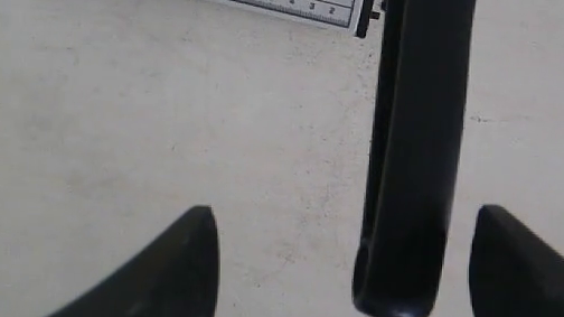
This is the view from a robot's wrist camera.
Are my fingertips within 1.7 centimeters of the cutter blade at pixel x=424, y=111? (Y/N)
N
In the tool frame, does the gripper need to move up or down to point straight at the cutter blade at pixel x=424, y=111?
up
